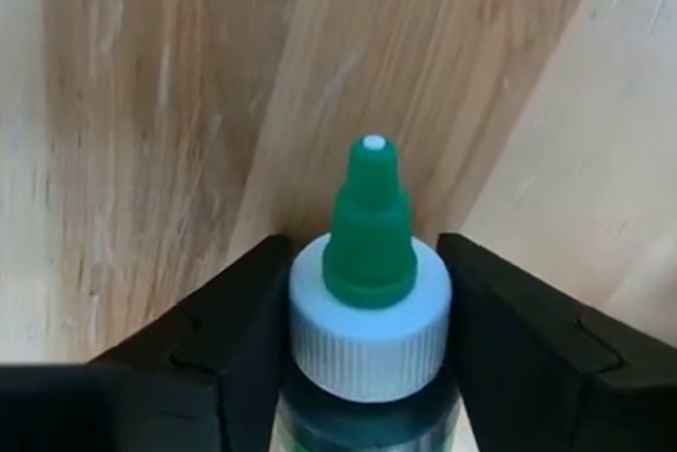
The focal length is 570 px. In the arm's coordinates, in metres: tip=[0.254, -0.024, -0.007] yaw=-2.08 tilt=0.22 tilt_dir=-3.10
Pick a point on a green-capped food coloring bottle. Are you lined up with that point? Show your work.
Green-capped food coloring bottle: at (369, 302)
Going straight down, the gripper lands at: (368, 262)
Gap right in the picture ≈ -0.004 m
Gap up in the picture ≈ 0.010 m, ignoring height (the point only appears below the landing spot because of the viewpoint)
Picture right, in the arm's axes = (cos(yaw), sin(yaw)) = (cos(-2.08), sin(-2.08)) = (-0.487, -0.873)
Picture up, in the arm's axes = (-sin(yaw), cos(yaw)) = (0.873, -0.487)
Move = gap right · picture right + gap up · picture up = -0.004 · (-0.487, -0.873) + 0.010 · (0.873, -0.487) = (0.011, -0.001) m
New position = tip + move = (0.254, -0.024) + (0.011, -0.001) = (0.265, -0.025) m
Length of the move = √(0.011² + (-0.001)²) = 0.011 m
Lined up (within 0.02 m)? 0.011 < 0.02, so yes
